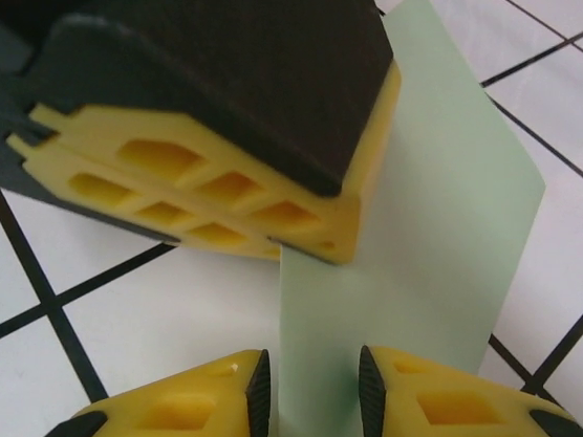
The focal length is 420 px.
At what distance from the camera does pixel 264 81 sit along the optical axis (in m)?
0.049

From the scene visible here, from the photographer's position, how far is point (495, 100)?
0.653 ft

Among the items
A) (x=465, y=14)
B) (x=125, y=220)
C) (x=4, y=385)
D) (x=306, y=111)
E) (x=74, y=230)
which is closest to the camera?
(x=306, y=111)

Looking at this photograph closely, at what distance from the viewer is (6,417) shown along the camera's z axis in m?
0.099

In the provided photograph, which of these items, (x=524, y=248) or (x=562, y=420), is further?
(x=524, y=248)

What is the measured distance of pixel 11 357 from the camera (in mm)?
106

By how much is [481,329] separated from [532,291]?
27 millimetres

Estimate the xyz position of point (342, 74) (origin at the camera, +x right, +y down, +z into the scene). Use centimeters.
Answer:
(0.8, -2.2, 6.2)

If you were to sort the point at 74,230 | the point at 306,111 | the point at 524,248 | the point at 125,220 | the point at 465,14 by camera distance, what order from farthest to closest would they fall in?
the point at 465,14
the point at 524,248
the point at 74,230
the point at 125,220
the point at 306,111

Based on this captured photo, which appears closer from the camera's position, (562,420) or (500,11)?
(562,420)

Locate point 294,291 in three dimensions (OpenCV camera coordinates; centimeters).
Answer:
(0.1, 1.6, 8.9)

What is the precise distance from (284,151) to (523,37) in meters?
0.255

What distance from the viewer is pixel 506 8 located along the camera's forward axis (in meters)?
0.256

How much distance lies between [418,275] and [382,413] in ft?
0.207

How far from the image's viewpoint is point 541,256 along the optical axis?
0.149m

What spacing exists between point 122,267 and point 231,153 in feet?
0.282

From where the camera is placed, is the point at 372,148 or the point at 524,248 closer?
the point at 372,148

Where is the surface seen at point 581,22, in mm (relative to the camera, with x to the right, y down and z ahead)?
(191, -129, 262)

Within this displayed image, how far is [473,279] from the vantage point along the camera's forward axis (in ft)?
0.453

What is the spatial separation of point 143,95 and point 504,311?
0.132 meters

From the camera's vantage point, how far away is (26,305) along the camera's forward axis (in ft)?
0.373

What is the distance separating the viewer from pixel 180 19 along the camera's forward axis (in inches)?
1.65

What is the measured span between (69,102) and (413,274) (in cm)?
10.9
